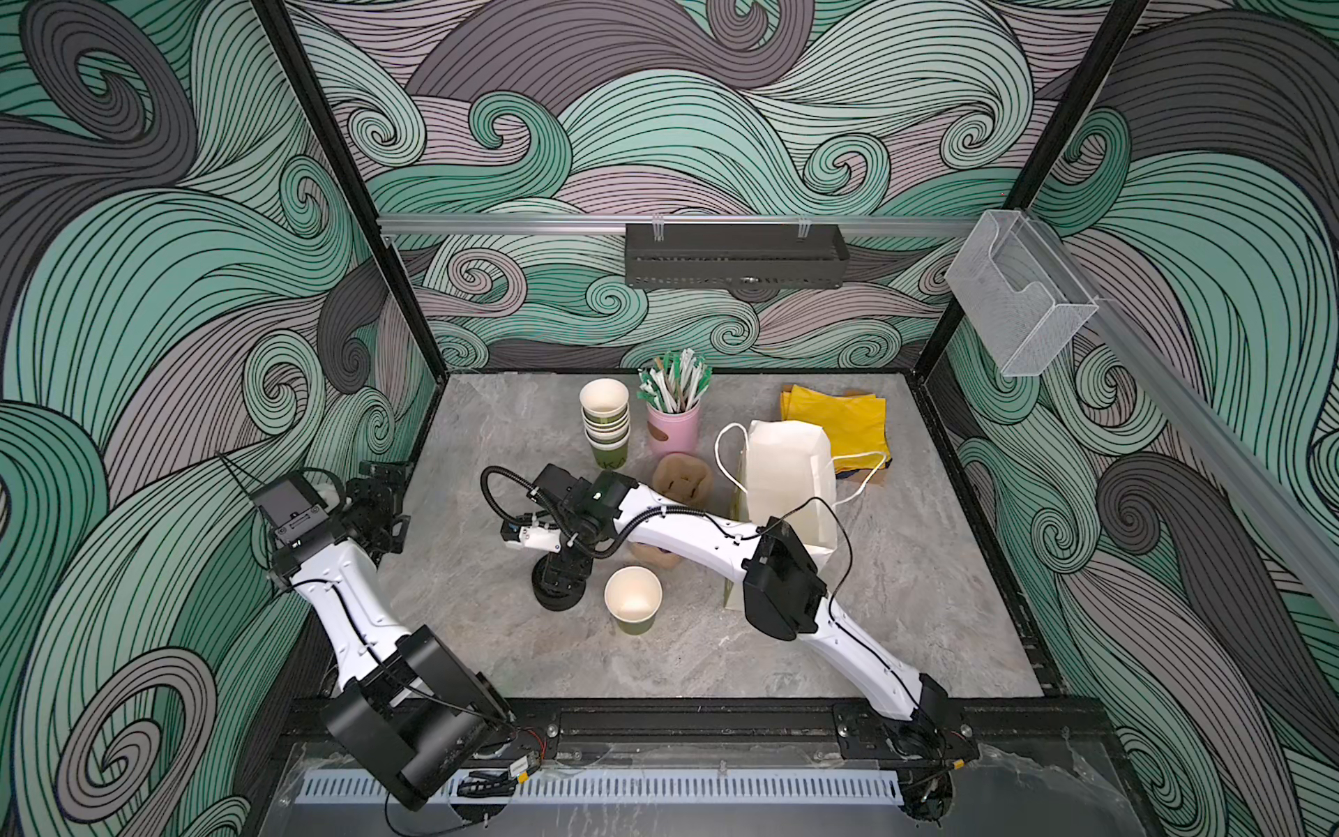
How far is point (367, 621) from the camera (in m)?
0.446
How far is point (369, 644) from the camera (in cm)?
42.6
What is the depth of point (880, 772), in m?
0.718
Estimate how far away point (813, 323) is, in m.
1.181
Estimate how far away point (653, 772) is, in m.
0.725
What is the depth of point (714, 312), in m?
1.157
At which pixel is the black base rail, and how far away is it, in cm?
(808, 730), 76.0 cm
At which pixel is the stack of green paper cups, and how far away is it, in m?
(604, 404), 0.965 m
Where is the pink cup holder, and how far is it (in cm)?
(668, 432), 99.4 cm
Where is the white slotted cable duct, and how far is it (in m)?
(604, 787), 0.712 m
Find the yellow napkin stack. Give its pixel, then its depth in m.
(857, 427), 1.077 m
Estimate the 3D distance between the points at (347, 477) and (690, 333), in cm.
76.2
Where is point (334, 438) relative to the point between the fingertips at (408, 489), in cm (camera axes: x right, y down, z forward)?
-17.0, -7.6, 8.4
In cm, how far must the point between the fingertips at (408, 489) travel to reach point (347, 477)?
20.8
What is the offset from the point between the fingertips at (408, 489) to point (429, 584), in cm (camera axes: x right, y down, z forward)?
-1.4, 18.4, 10.3
